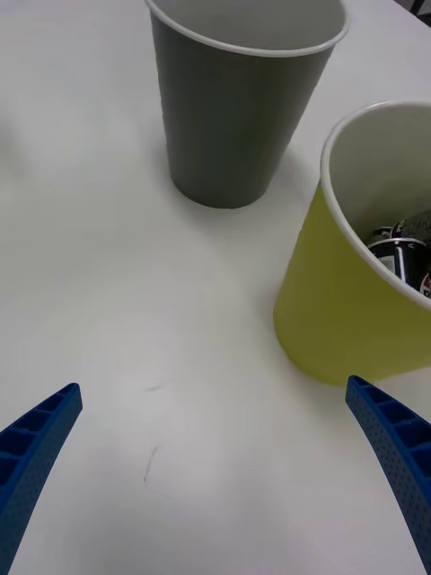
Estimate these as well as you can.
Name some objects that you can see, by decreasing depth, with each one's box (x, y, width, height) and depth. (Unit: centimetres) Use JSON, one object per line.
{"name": "black battery", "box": [365, 226, 27, 20], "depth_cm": 36.7}
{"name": "dark gray paper cup", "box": [147, 0, 201, 208], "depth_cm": 31.9}
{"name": "black battery", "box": [368, 238, 62, 59], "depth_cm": 29.8}
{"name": "yellow-green paper cup", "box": [274, 102, 157, 283], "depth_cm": 26.9}

